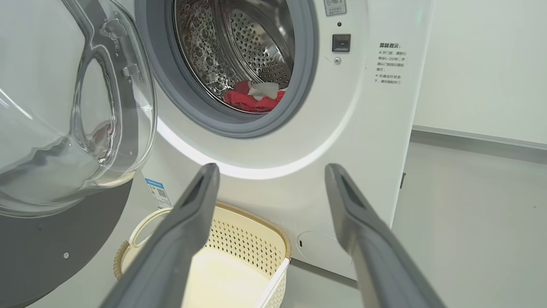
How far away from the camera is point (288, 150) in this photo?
45.5 centimetres

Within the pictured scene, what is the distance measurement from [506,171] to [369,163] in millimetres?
721

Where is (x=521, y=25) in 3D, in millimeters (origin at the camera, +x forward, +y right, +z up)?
(698, 630, 328)

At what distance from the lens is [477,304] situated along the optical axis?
49.2 cm

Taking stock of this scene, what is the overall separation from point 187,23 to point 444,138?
38.05 inches

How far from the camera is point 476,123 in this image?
847 millimetres

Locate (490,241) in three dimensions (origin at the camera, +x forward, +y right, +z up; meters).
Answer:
(0.614, 0.496, -0.199)

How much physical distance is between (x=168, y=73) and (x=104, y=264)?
482 mm

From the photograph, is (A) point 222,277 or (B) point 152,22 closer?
(B) point 152,22

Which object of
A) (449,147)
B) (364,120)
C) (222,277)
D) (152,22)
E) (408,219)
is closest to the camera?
(364,120)

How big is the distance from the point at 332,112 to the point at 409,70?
0.11m

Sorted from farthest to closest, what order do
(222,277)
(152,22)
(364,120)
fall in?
1. (222,277)
2. (152,22)
3. (364,120)

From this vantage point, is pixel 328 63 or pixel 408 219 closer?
pixel 328 63

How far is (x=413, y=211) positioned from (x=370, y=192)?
393 millimetres

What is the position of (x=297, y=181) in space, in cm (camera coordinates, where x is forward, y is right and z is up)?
(45.7, 4.0, -4.7)

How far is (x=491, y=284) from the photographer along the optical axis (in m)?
0.53

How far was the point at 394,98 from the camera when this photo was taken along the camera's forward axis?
33.4 centimetres

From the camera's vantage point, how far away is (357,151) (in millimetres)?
385

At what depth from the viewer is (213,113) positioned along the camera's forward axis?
515 mm

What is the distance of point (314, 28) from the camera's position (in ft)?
1.16

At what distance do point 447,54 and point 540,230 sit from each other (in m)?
0.51

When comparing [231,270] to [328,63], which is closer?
[328,63]

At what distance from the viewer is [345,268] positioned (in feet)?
1.74
